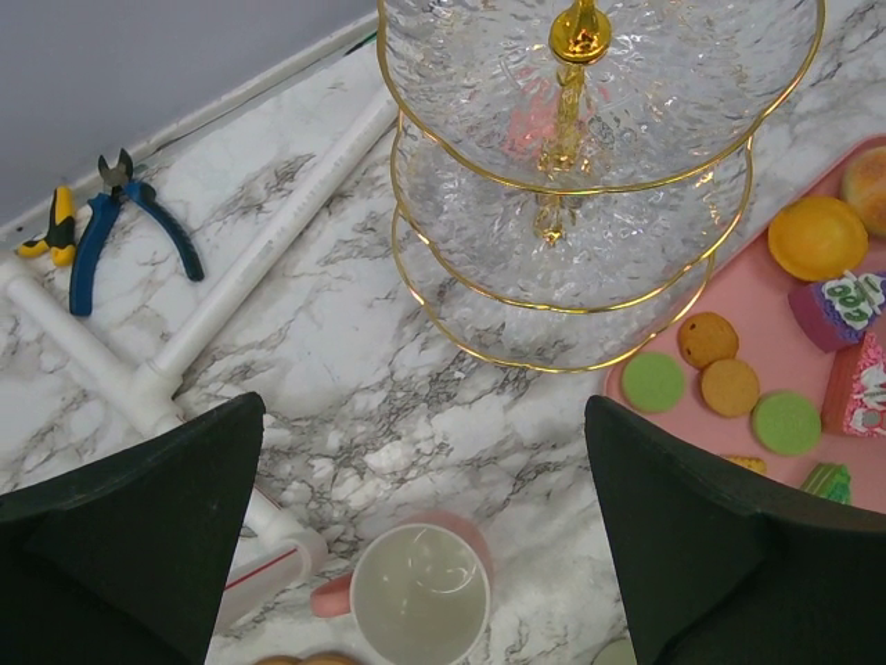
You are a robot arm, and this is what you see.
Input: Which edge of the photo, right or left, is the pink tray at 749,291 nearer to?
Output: right
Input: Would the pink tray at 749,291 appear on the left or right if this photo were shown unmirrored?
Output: right
